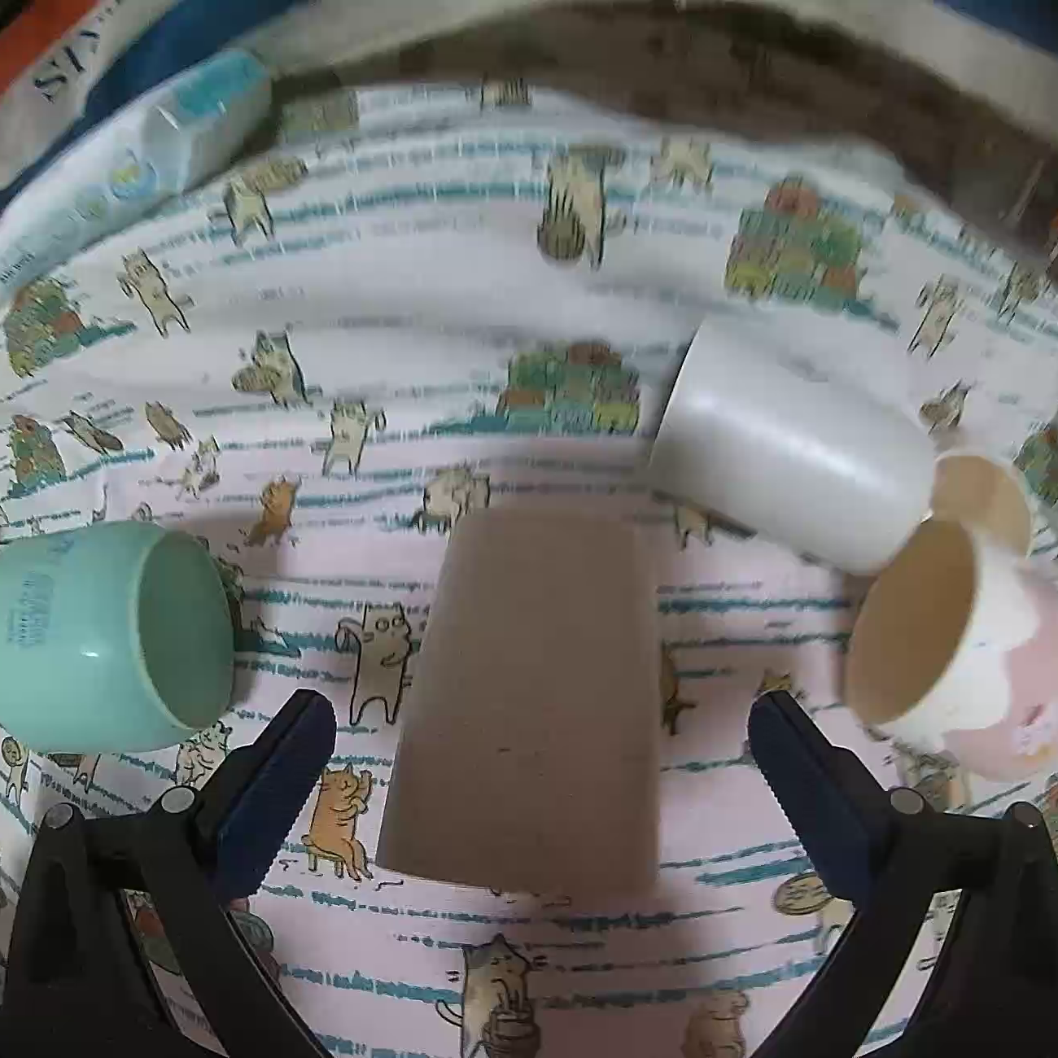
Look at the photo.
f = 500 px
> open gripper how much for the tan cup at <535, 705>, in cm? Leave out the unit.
6.0
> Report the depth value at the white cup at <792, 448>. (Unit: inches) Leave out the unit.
6.4
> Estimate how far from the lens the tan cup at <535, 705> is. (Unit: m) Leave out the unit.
0.109
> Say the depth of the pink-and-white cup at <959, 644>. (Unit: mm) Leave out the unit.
106
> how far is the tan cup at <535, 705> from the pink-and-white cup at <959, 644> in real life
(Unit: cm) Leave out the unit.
12.3
